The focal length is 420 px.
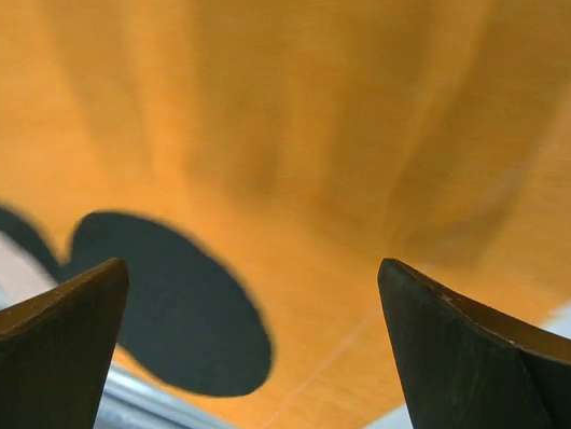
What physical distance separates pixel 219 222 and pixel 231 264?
26 millimetres

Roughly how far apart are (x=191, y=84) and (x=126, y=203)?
7.6 centimetres

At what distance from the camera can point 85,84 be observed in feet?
0.522

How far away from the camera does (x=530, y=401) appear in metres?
0.071

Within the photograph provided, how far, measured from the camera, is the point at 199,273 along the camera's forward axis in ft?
0.700

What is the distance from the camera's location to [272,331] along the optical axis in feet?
0.738

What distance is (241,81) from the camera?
13.9 cm

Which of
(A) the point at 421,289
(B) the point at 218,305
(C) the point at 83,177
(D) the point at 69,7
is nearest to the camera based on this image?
(A) the point at 421,289

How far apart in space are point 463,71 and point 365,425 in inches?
8.55

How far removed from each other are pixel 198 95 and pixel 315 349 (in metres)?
0.143

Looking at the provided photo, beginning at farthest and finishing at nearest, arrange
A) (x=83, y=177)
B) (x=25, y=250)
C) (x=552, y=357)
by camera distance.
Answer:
(x=25, y=250), (x=83, y=177), (x=552, y=357)

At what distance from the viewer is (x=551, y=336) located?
0.087m

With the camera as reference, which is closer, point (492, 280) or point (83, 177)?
point (492, 280)

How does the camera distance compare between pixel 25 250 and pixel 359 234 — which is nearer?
pixel 359 234

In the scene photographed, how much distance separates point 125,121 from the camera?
0.164m

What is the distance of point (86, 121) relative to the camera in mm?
170

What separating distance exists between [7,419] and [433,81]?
130 mm

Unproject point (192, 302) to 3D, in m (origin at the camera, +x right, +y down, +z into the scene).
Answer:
(-0.052, 0.049, 0.233)

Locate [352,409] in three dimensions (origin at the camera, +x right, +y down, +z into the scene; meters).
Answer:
(0.039, 0.114, 0.249)

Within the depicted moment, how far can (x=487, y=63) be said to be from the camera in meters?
0.115

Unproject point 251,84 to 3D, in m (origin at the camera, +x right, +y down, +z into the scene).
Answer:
(-0.011, -0.043, 0.139)

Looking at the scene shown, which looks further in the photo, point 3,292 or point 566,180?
point 3,292
